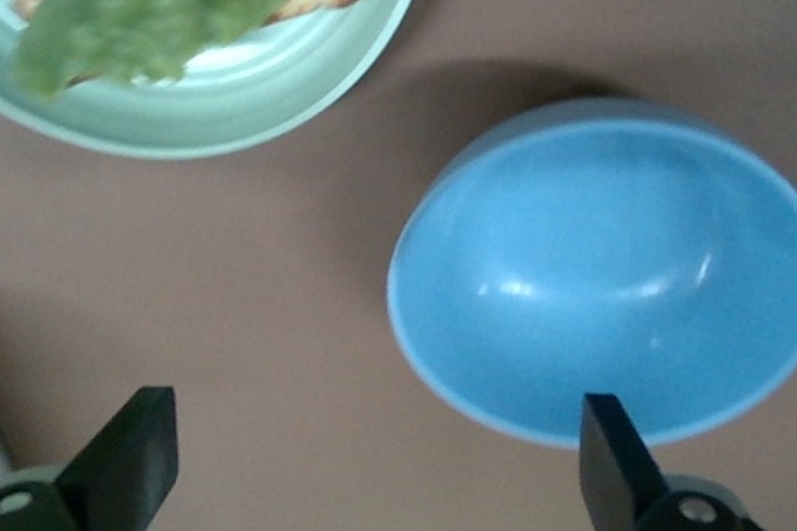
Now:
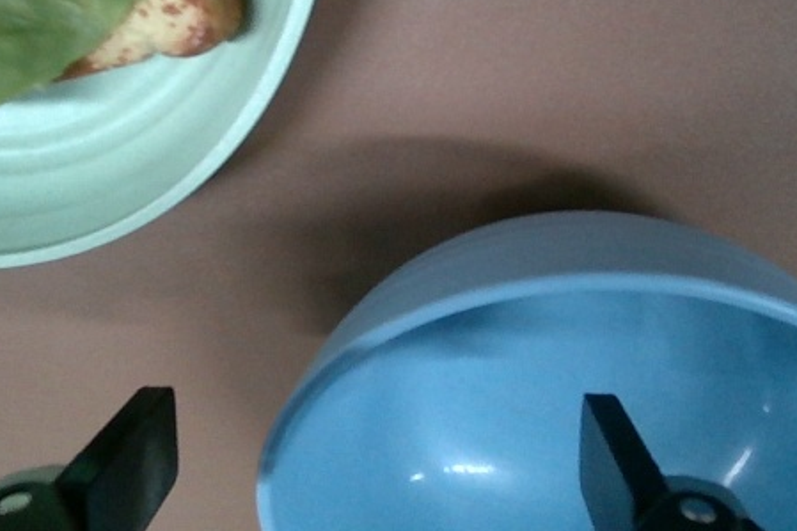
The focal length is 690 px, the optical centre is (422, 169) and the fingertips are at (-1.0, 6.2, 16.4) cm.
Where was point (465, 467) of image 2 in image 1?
[513, 287]
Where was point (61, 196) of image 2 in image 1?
[241, 108]
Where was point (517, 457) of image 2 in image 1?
[548, 277]
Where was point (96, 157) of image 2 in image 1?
[266, 80]
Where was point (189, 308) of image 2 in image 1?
[323, 184]
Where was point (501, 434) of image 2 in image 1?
[538, 263]
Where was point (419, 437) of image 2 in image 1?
[484, 264]
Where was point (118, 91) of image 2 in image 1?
[280, 36]
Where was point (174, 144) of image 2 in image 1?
[323, 68]
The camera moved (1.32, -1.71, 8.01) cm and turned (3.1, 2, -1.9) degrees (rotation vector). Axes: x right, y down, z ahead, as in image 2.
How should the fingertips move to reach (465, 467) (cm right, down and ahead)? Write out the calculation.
In image 1: (513, 287)
Lens distortion: small
Corrected for the turn = (513, 287) rotated by (-3.1, -2, 1.9) degrees = (485, 328)
Shift in y = 328 − 467 = -139 px
Pixels from centre = 328 − 169 = 159 px
Depth = (focal length × move down − pixels from centre × move ahead) / shift = (690 × (-1.71) − 159 × 8.01) / (-139) = (-1179.9 − 1273.59) / (-139) = -2453.49 / (-139) = 17.7 cm
Right of the camera = (x − centre x) × depth / focal length = (465 − 422) × 17.7 / 690 = 1.1 cm
Down from the camera = (y − centre y) × depth / focal length = (467 − 169) × 17.7 / 690 = 7.6 cm
Offset = (right, down, depth) − fingertips = (1.1, 7.6, 17.7) − (-1.0, 6.2, 16.4) = (2.1, 1.4, 1.3) cm
If I closed now, would that point be between the fingertips? maybe
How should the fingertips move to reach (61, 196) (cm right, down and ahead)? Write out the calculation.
In image 1: (241, 108)
Lens distortion: small
Corrected for the turn = (241, 108) rotated by (-3.1, -2, 1.9) degrees = (217, 139)
Shift in x = 217 − 61 = 156 px
Pixels from centre = 217 − 422 = -205 px
Depth = (focal length × move right − pixels from centre × move ahead) / shift = (690 × 1.32 − (-205) × 8.01) / 156 = (910.8 − (-1642.05)) / 156 = 2552.85 / 156 = 16.4 cm
Right of the camera = (x − centre x) × depth / focal length = (61 − 422) × 16.4 / 690 = -8.6 cm
Down from the camera = (y − centre y) × depth / focal length = (196 − 169) × 16.4 / 690 = 0.6 cm
Offset = (right, down, depth) − fingertips = (-8.6, 0.6, 16.4) − (-1.0, 6.2, 16.4) = (-7.6, -5.6, 0.0) cm
If I closed now, would that point be between the fingertips? no
